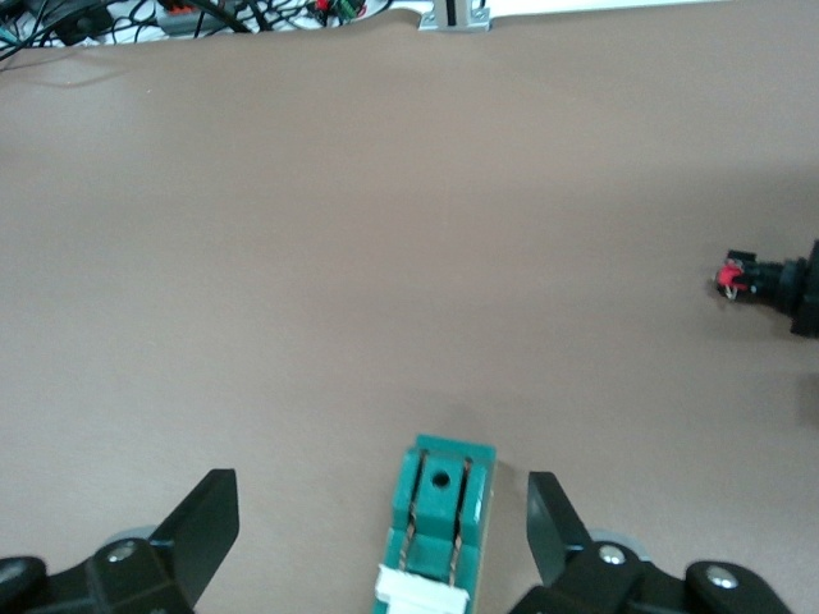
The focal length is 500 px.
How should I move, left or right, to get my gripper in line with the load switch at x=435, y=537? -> Right
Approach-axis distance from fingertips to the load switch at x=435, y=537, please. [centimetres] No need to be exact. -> 6 centimetres
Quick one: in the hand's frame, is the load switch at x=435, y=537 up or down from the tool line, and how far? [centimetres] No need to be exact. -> 5 centimetres down
